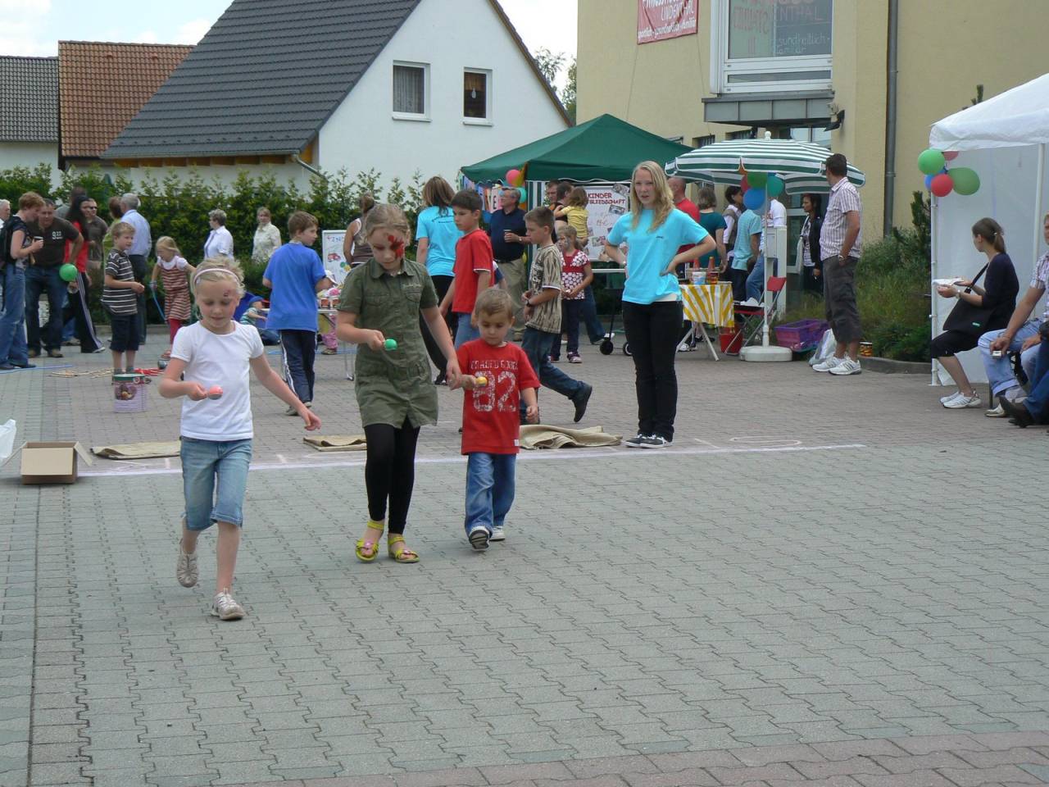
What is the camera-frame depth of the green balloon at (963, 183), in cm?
1351.6
